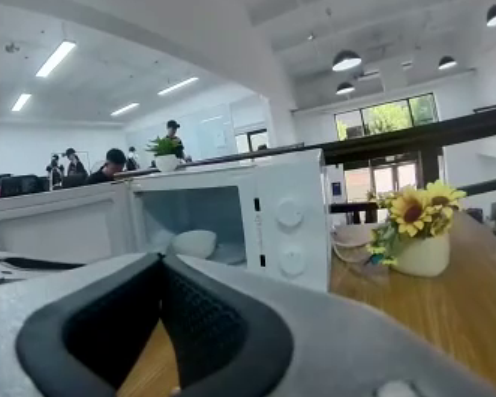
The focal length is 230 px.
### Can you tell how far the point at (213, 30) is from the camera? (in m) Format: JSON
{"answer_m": 2.36}

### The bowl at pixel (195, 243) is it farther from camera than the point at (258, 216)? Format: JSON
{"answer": true}

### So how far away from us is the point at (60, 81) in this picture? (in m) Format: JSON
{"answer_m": 3.09}

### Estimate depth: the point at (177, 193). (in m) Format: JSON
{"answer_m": 0.71}

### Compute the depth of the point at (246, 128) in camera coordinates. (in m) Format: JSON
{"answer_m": 5.13}

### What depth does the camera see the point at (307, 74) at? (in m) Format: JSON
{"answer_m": 5.62}

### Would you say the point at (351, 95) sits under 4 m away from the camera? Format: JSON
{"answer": false}

